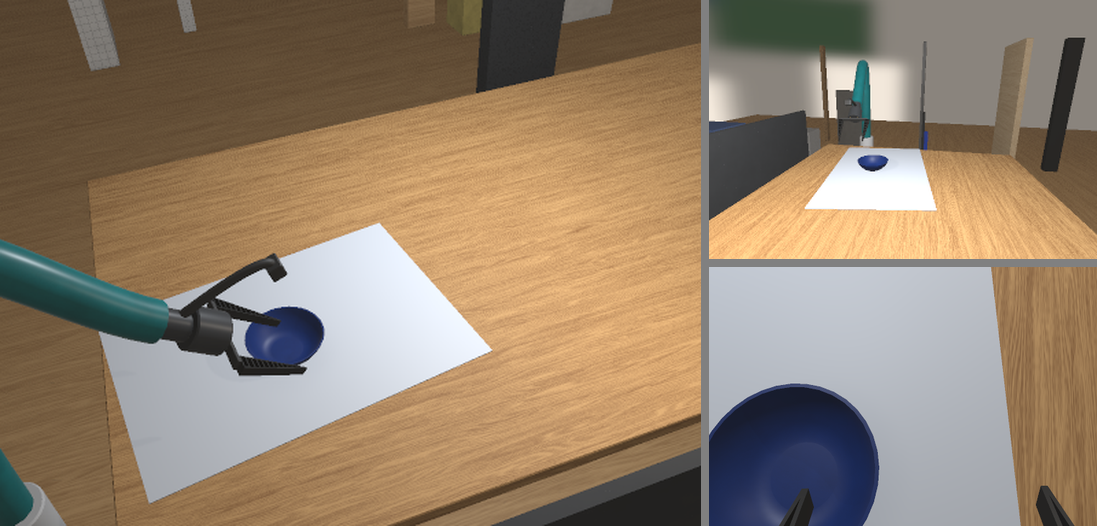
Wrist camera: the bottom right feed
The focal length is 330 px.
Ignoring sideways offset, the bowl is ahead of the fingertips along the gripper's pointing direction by 10.4 centimeters.
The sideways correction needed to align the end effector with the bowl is 11.6 centimeters to the left.
